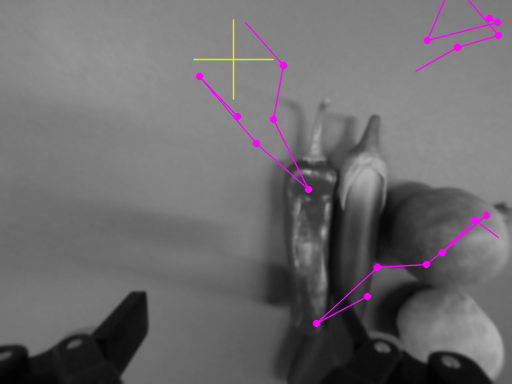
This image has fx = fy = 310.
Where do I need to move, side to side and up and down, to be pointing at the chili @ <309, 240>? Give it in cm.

right 4.8 and up 2.2

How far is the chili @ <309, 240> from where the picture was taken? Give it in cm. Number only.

23.3

